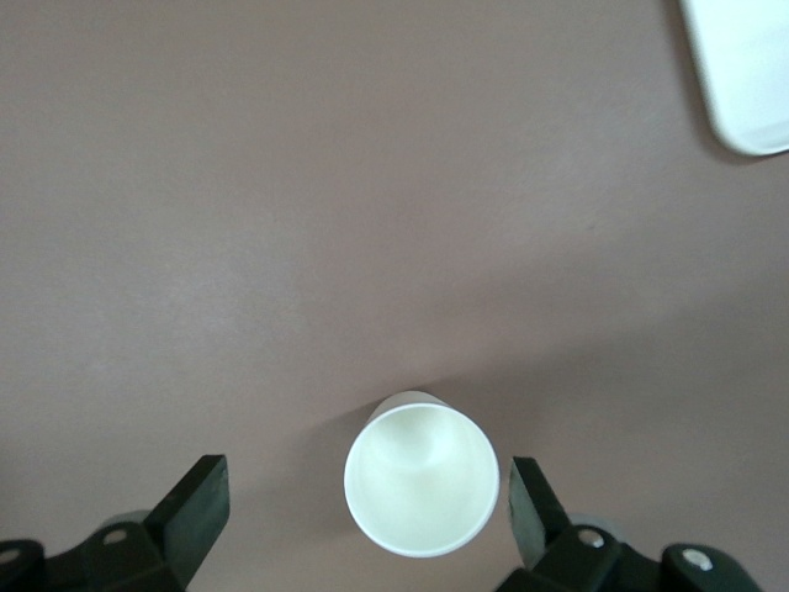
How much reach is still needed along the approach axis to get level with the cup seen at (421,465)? 15 cm
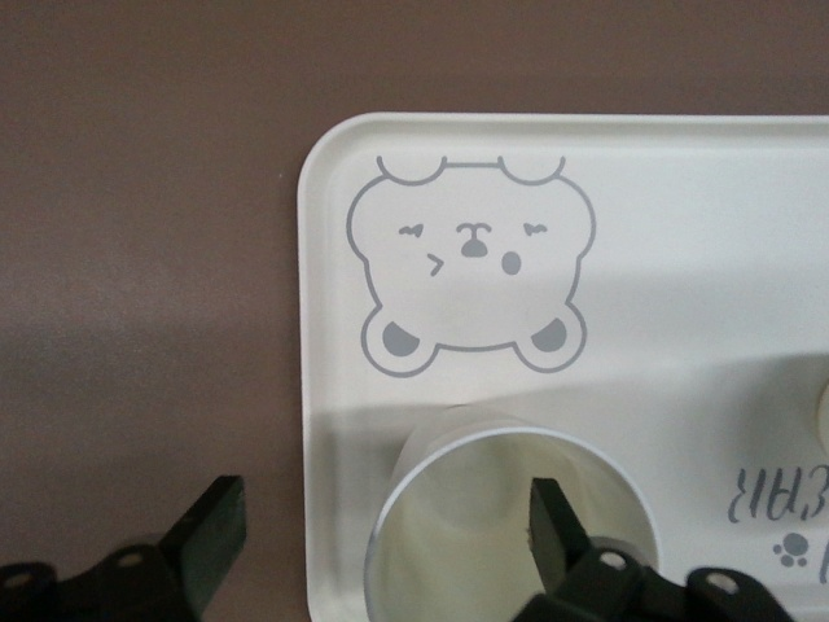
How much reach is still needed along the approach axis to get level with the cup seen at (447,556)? 3 cm
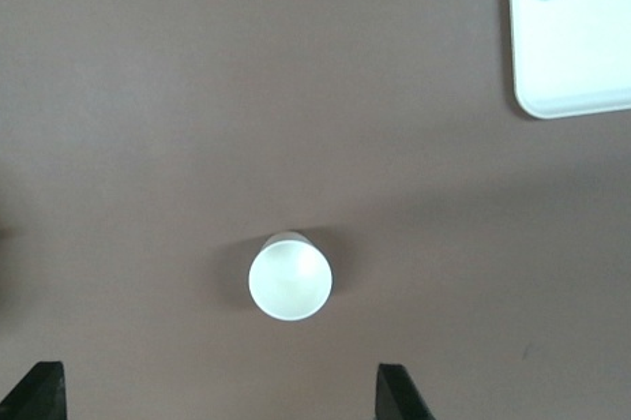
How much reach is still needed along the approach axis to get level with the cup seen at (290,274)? 32 cm
